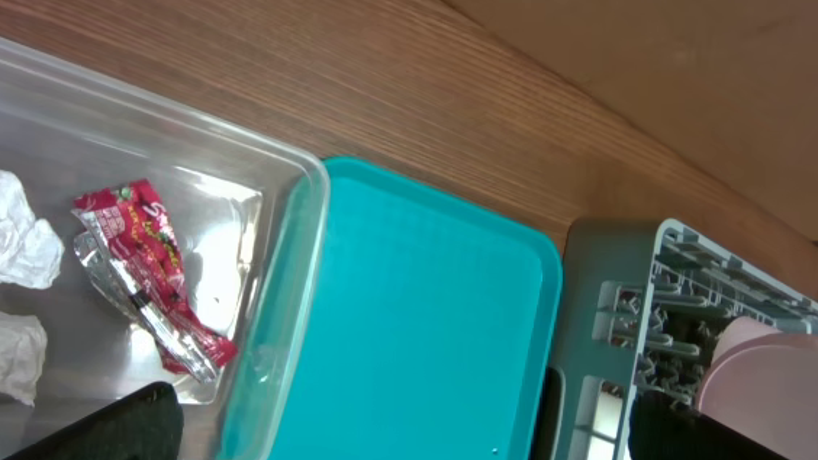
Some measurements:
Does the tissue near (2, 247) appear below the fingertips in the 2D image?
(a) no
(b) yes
a

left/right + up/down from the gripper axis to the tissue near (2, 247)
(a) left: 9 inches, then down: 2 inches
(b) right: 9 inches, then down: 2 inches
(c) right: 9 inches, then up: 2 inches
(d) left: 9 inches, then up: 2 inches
a

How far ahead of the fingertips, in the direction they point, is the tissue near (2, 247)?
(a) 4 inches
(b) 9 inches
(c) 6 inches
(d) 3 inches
c

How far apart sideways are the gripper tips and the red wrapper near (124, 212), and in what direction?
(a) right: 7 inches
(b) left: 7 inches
b

